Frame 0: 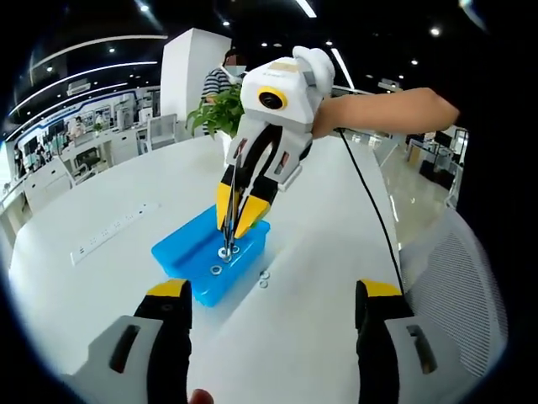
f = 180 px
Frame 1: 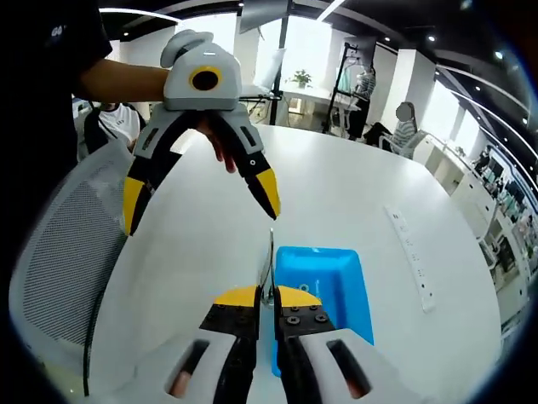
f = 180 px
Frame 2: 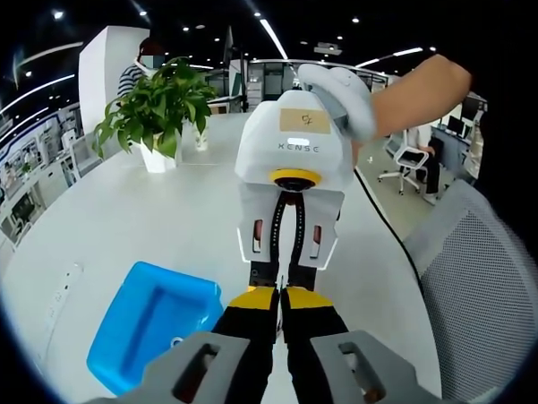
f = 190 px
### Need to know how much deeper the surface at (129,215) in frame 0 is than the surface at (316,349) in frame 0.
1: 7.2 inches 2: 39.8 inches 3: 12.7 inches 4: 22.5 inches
1

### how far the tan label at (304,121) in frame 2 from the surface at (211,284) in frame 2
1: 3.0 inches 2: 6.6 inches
2

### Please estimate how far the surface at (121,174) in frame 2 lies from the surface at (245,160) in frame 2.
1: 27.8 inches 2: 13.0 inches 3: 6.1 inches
1

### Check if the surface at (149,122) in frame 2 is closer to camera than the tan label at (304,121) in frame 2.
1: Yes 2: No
2

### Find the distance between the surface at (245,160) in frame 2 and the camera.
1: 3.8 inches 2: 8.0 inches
1

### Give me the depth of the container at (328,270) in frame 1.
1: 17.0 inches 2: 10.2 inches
2

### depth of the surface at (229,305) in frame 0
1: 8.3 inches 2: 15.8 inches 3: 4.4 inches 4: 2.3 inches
1

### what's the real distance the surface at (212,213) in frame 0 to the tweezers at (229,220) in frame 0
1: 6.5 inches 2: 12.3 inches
1

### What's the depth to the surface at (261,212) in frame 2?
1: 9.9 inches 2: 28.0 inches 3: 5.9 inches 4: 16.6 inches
3

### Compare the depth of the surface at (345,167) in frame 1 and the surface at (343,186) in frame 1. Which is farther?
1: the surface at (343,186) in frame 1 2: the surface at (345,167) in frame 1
2

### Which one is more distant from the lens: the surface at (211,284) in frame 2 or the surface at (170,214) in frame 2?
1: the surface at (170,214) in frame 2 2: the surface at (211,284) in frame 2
1

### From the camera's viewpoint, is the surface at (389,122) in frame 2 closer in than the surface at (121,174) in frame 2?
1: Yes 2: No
1

